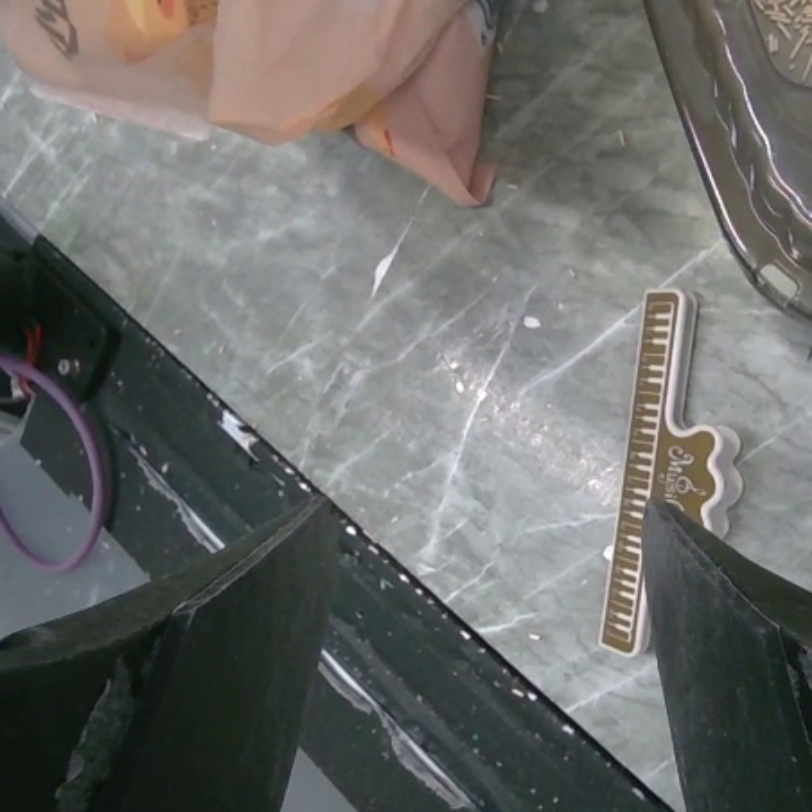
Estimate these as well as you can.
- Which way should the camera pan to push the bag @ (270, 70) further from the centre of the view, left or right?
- right
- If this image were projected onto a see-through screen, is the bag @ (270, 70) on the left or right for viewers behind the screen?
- right
